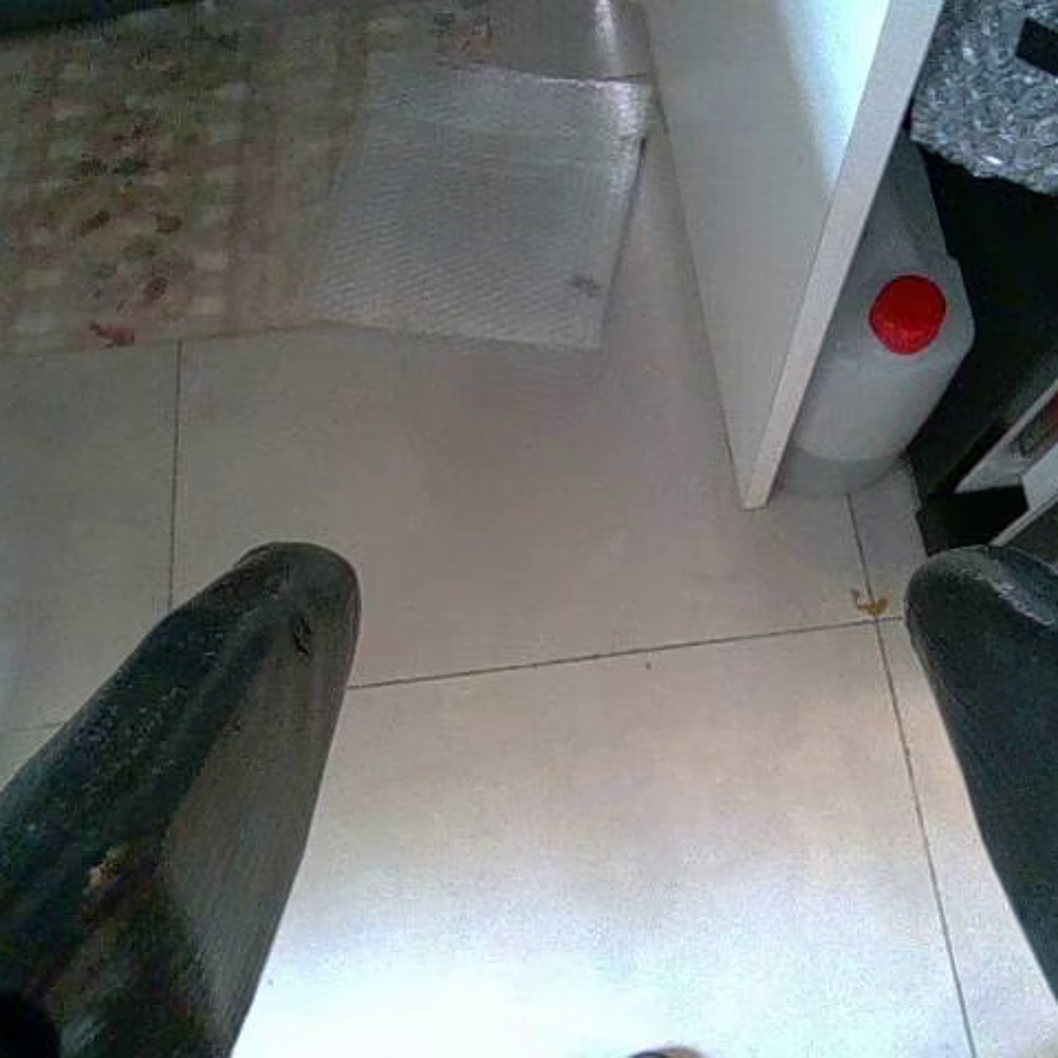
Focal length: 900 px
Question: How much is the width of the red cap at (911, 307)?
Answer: 4.2 centimetres.

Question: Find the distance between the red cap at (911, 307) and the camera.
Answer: 51.2 centimetres.

